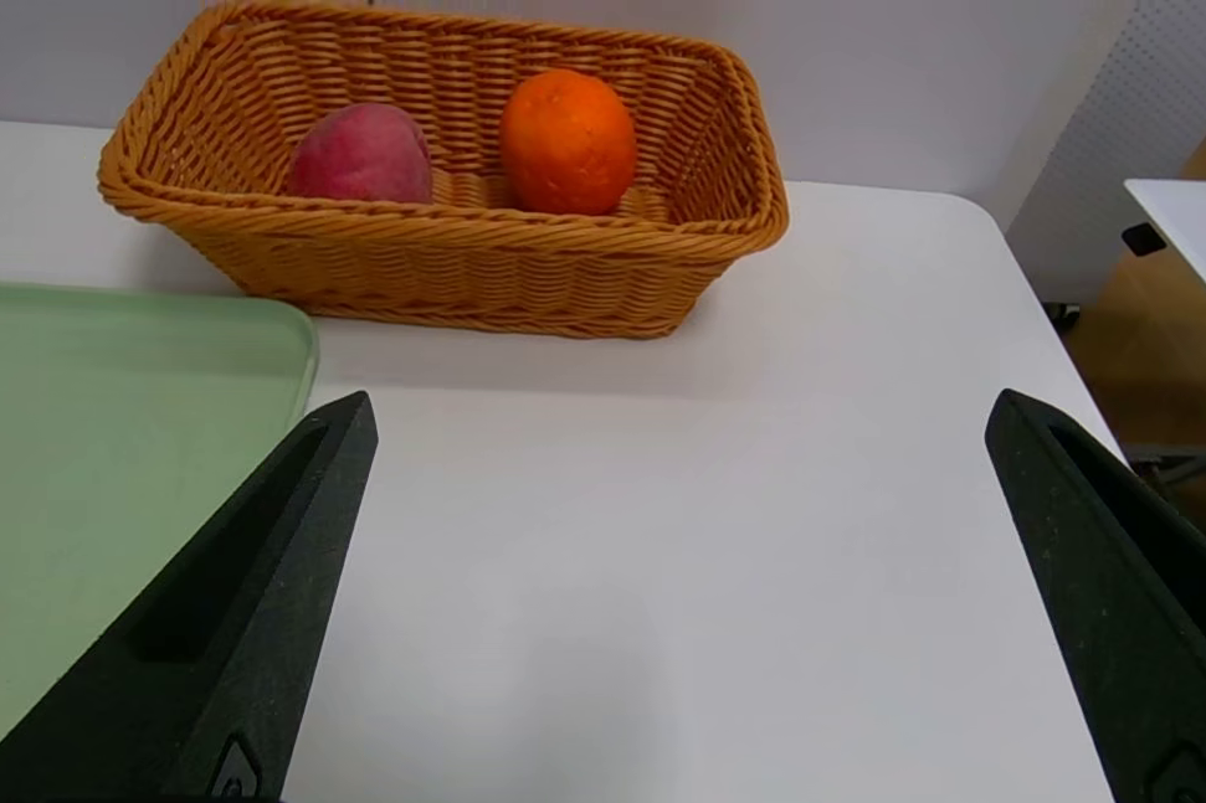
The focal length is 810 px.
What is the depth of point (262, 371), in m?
0.378
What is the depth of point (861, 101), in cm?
50.0
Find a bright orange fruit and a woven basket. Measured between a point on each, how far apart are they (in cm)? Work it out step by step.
Bright orange fruit: at (566, 132), depth ≈ 40.2 cm
Woven basket: at (467, 262), depth ≈ 35.9 cm
Gap in the image plane ≈ 8.6 cm
Depth gap = 40.2 − 35.9 = 4.3 cm
Total distance = √(gap in the image plane² + depth gap²) = √(8.6² + 4.3²) = 9.6 cm
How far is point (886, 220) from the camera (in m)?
0.521
